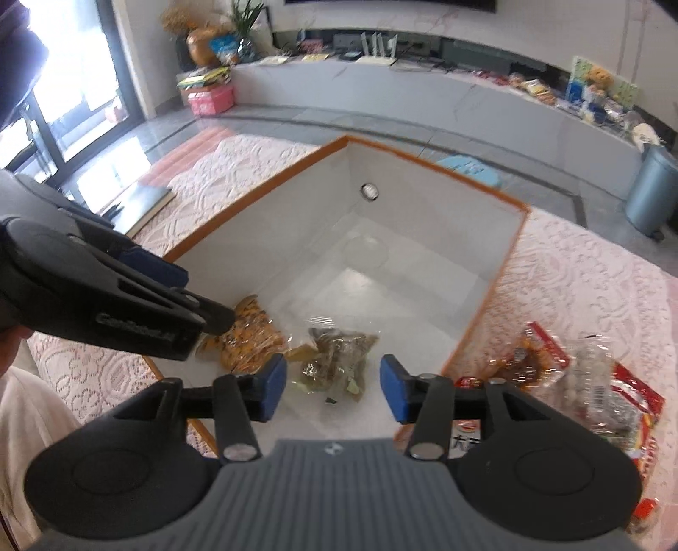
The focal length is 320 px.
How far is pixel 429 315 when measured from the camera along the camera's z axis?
30.9 cm

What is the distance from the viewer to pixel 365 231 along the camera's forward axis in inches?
15.22

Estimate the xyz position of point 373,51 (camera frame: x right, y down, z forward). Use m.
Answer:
(0.215, -1.310, 1.411)

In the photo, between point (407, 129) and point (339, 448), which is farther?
point (407, 129)

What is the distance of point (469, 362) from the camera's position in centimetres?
27.9

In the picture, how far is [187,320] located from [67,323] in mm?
44

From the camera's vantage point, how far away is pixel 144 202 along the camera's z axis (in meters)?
0.460

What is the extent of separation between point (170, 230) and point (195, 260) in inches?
8.85

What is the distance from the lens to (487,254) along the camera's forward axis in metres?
0.305

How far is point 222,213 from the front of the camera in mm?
253

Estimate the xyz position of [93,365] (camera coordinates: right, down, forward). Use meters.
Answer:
(-0.295, 0.098, 0.296)

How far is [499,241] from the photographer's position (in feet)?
0.929

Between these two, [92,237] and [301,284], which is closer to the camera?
[92,237]

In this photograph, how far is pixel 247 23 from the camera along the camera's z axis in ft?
4.756

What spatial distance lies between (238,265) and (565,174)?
64.19 inches

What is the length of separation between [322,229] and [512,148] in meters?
1.435

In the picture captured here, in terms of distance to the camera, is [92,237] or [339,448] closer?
[339,448]
